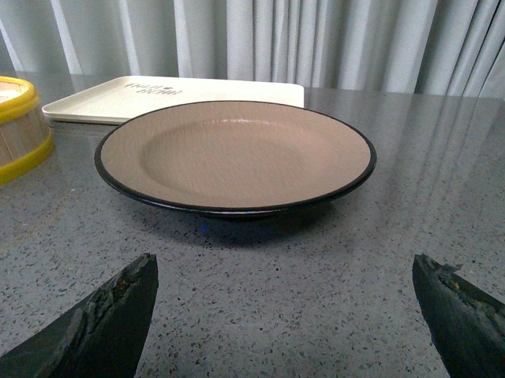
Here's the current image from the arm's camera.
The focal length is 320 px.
Question: remaining gripper advance to the plate located at column 226, row 159, in centimetres? Round it.
Answer: 20cm

Question: How far should you strafe to line up with the plate located at column 226, row 159, in centimetres? Round it.
Answer: Left: 3cm

